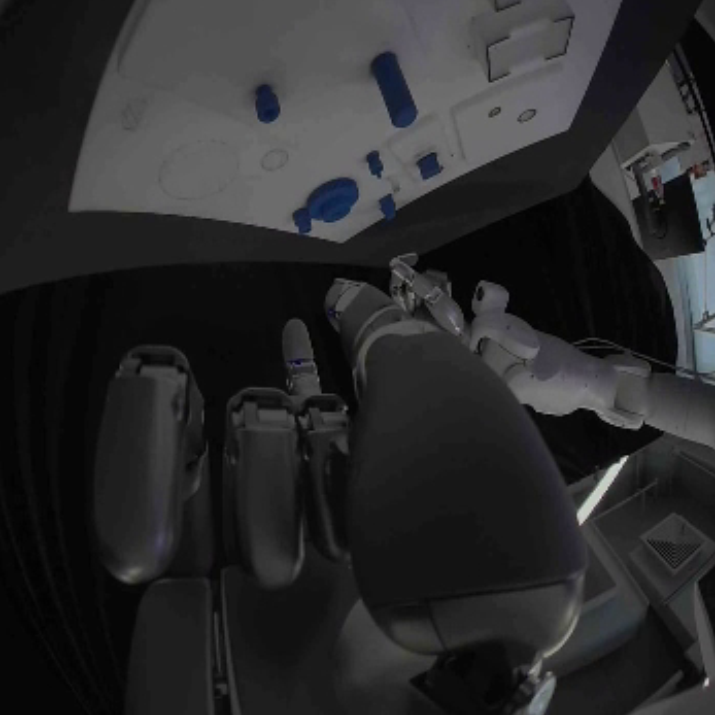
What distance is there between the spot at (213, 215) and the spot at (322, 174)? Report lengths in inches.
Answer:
4.6 inches.
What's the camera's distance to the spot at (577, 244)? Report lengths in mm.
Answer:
1057 millimetres.
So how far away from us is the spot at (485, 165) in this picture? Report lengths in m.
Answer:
0.353 metres.
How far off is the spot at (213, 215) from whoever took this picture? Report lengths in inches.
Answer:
9.7 inches.
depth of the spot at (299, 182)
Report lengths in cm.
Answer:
25.9 centimetres.
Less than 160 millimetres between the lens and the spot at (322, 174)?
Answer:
No.
